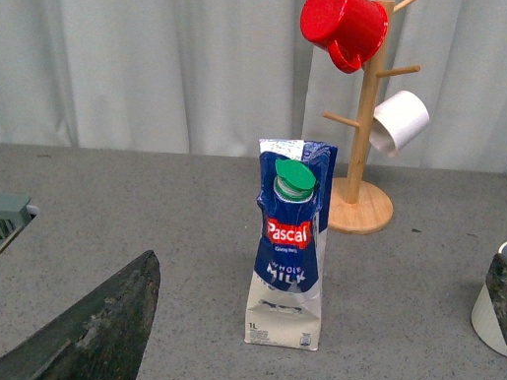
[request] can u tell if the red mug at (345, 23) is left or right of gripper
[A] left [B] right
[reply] B
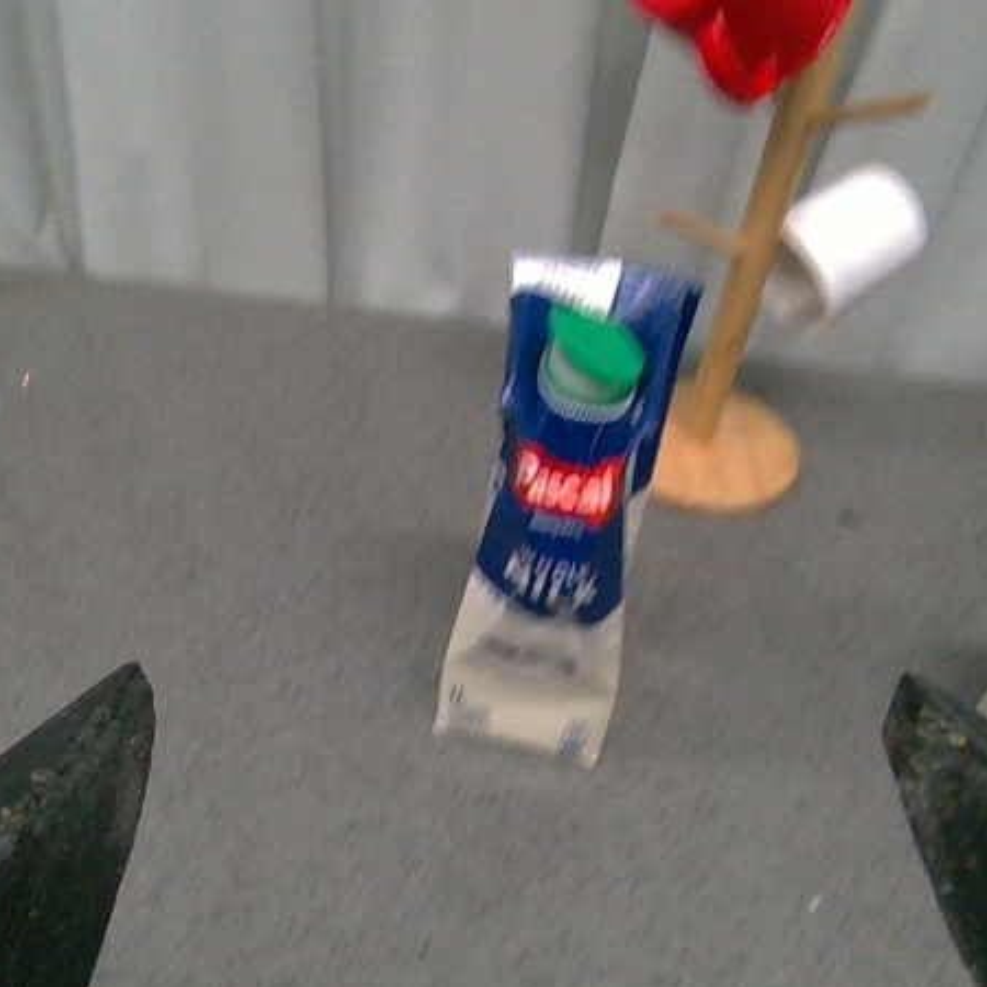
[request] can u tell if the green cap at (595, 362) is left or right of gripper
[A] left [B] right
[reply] B
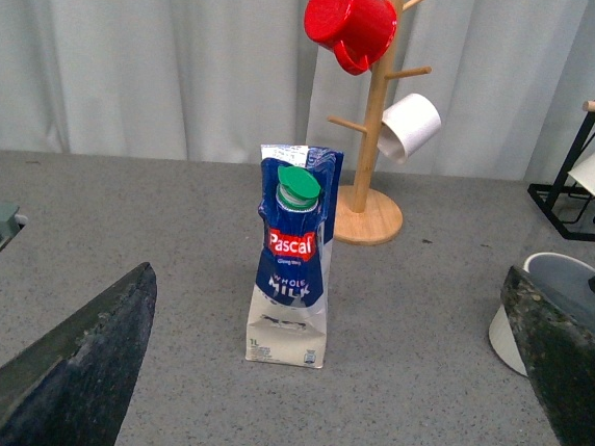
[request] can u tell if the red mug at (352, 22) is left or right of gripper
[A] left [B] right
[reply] B
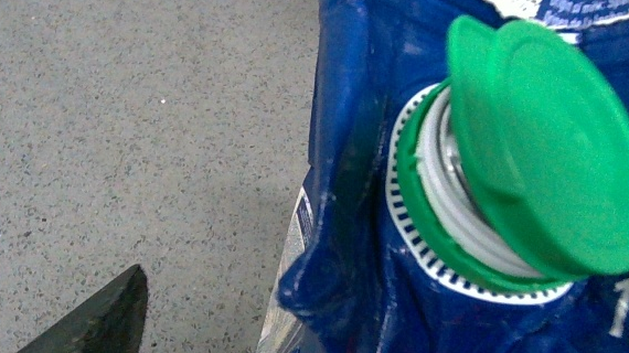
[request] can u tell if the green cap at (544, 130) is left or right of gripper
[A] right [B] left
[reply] A
